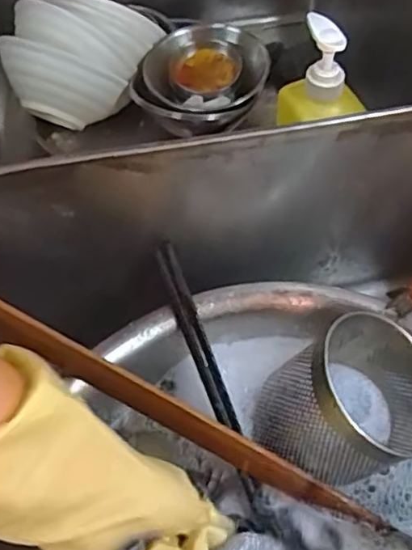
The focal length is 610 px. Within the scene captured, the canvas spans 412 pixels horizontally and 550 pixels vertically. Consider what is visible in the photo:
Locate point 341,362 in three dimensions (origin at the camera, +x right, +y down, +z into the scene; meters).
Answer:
(0.125, 0.079, 0.566)

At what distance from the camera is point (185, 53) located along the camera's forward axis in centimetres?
74.1

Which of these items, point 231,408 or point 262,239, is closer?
point 231,408

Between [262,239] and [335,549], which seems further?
[262,239]

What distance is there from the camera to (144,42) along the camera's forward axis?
747 mm

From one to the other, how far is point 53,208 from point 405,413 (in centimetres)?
35.1

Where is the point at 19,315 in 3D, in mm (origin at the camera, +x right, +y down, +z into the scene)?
(-137, 28, 488)

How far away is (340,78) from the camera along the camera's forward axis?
0.53m

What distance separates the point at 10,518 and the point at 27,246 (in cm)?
21.6

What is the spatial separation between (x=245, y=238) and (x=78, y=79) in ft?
0.98

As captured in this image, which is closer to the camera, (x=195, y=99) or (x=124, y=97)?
(x=195, y=99)

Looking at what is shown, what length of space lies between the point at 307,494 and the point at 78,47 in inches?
21.09

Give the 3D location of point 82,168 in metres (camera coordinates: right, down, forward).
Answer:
(-0.090, -0.080, 0.463)

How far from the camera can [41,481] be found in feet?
1.21

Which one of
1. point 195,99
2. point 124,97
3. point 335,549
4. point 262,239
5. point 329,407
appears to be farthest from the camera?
point 124,97

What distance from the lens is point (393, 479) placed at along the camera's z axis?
1.714 feet

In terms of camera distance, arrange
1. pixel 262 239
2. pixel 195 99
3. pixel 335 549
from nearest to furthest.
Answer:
pixel 335 549
pixel 262 239
pixel 195 99

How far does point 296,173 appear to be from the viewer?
0.51 meters

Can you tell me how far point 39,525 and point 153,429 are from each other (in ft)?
0.61

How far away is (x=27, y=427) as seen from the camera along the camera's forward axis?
0.35 metres

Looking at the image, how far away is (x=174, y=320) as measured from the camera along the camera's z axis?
54.5 centimetres

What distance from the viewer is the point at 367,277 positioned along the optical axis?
67.8cm
